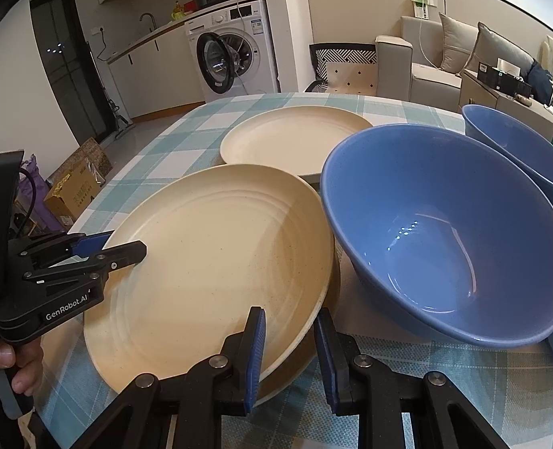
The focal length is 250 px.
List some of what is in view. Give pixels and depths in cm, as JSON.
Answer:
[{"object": "big blue bowl", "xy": [448, 238], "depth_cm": 16.3}]

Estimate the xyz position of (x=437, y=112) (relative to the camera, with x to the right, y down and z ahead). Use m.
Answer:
(0.315, -0.238, 0.378)

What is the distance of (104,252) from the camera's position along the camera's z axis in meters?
0.153

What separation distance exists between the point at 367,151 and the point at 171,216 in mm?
177

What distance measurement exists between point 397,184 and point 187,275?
6.85 inches

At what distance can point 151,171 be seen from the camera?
0.354 m

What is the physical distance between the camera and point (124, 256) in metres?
0.168

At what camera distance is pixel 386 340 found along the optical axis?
0.138 m

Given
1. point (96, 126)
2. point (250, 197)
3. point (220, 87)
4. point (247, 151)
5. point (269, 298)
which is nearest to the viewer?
point (269, 298)

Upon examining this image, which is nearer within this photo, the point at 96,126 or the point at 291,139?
the point at 291,139

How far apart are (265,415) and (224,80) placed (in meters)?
1.681

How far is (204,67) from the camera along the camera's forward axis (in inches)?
57.48

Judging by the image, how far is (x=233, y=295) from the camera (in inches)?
6.20

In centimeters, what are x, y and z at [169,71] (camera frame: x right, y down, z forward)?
(-93.6, -137.7, 170.4)

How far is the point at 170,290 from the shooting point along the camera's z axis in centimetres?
16.9

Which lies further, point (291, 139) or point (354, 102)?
point (354, 102)

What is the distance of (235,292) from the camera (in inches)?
6.28

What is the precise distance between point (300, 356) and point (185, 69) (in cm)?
222.4
